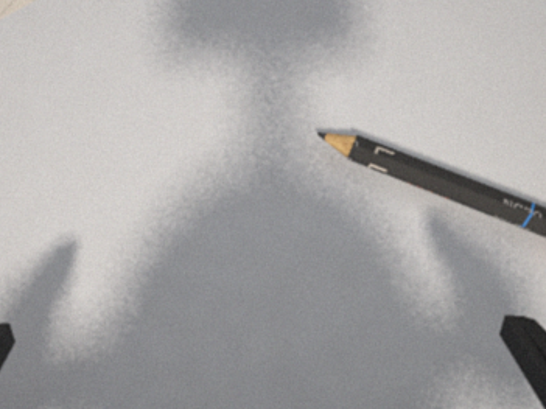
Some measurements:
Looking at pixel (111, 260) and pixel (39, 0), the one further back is pixel (39, 0).
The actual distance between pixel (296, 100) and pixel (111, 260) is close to 8.8 cm.
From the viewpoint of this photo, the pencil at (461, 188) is 16.9 cm away.
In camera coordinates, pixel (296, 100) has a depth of 19.2 cm.
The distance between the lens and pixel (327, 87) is 19.8 cm.
